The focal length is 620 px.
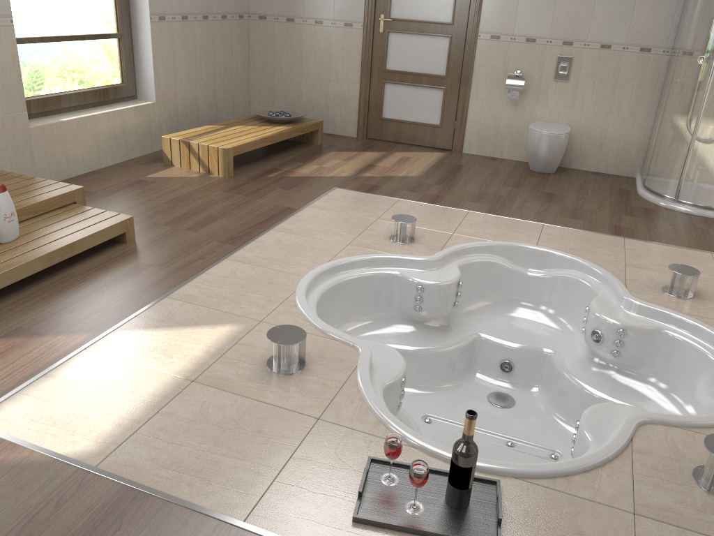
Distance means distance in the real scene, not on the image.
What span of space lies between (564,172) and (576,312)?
2240 millimetres

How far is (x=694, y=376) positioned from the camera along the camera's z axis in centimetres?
284

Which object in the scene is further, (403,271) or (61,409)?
(403,271)

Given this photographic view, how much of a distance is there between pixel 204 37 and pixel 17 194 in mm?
2777

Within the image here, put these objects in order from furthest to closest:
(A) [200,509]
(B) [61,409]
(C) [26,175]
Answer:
1. (C) [26,175]
2. (B) [61,409]
3. (A) [200,509]

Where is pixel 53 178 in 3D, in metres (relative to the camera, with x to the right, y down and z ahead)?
(-2.08, -0.61, 4.24)

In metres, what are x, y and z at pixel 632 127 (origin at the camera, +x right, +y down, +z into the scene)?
(2.33, -1.19, 5.23)

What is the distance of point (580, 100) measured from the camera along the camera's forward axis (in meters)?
5.30

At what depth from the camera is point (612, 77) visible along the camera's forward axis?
5145 millimetres

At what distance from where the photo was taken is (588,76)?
17.1ft

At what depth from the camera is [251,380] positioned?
7.45ft

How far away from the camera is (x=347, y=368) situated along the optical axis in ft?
7.80

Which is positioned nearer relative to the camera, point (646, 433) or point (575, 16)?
point (646, 433)

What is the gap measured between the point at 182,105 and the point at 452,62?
2430 millimetres

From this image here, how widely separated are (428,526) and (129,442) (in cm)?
95

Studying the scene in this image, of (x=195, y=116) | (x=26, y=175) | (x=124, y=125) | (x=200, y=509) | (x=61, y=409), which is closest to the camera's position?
(x=200, y=509)

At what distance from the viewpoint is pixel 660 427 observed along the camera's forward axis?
7.08 ft

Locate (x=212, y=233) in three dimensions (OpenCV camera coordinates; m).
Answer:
(-0.84, -0.20, 3.57)

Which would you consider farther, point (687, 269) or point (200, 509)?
point (687, 269)

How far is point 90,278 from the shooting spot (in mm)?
2952

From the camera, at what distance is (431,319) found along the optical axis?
11.3ft

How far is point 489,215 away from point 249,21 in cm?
346

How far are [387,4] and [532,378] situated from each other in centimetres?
377
